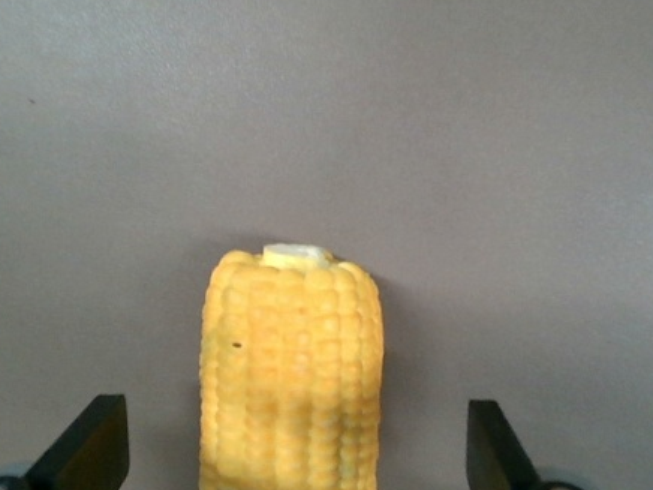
Prompt: Need depth of the corn at pixel (x=292, y=396) from the camera. [mm] Number only.
Response: 143

Prompt: depth from camera for the point at (x=505, y=336)
[mm] Number only.
Response: 182

Prompt: Checking: how far is the point at (x=646, y=203) from my camera right now? [mm] Number only.
Response: 175

